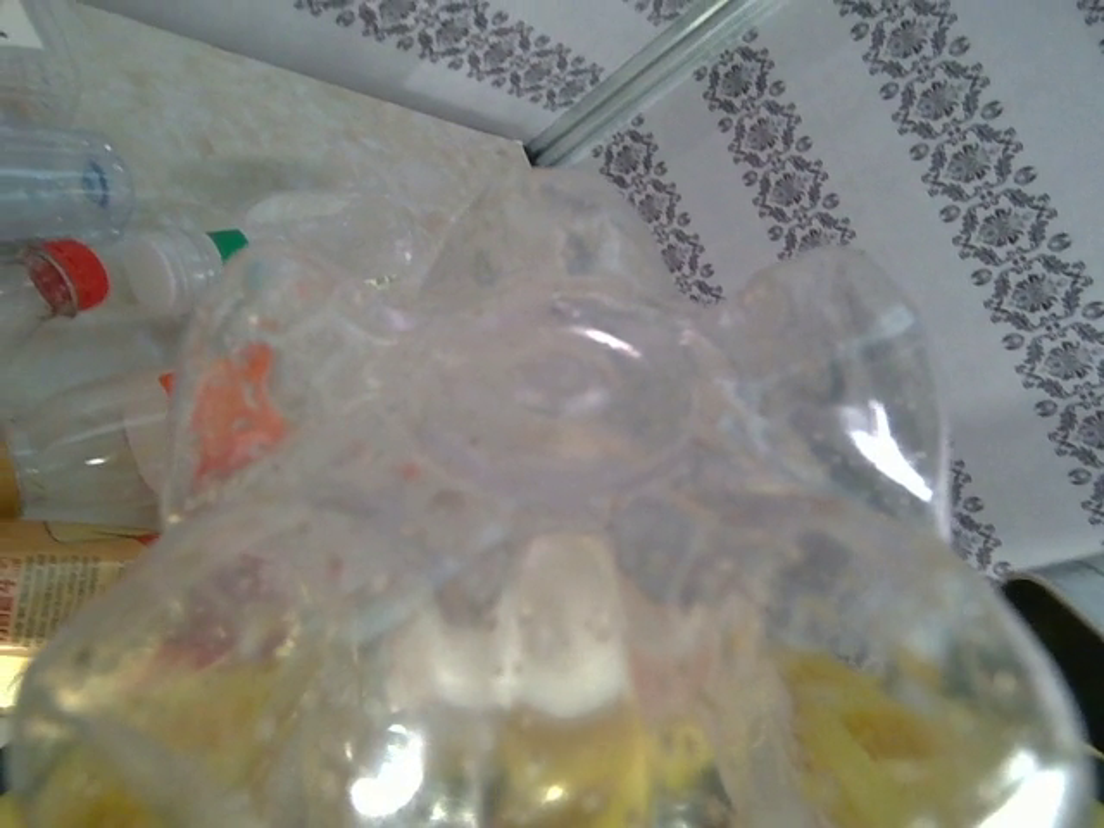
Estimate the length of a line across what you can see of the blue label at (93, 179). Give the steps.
Real size ≈ 1.9 cm
Endpoints: (89, 163), (100, 206)
Apparent size = √((100 − 89)² + (206 − 163)²) = 44 px
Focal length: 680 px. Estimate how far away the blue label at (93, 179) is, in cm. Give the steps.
Depth = focal length × real size ÷ apparent size = 680 × 1.9 ÷ 44 = 29.4 cm
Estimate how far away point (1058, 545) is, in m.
0.550
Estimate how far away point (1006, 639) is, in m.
0.131
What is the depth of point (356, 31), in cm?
50.7
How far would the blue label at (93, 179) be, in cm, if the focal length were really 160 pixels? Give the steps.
Depth = focal length × real size ÷ apparent size = 160 × 1.9 ÷ 44 = 6.9 cm
